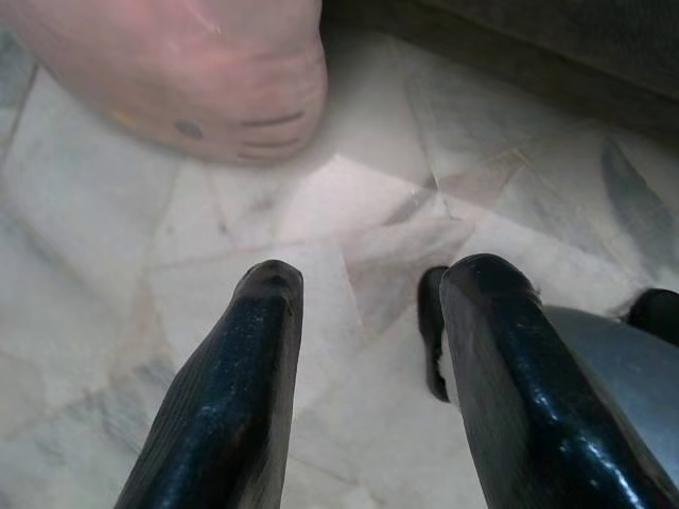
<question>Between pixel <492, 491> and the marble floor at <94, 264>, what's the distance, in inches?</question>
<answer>27.4 inches</answer>
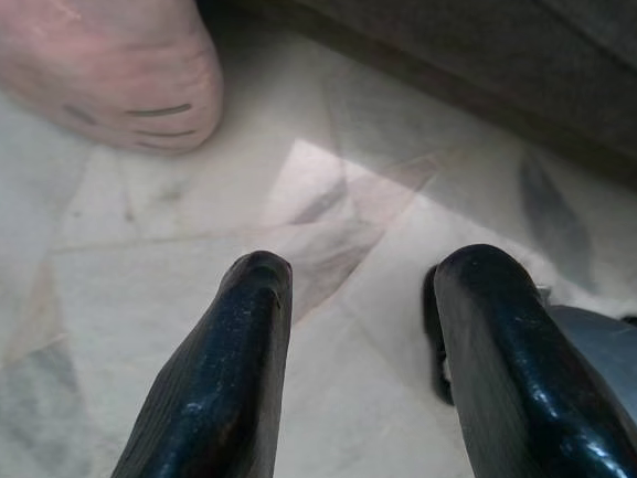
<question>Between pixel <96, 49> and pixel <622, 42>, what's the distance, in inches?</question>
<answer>16.6 inches</answer>
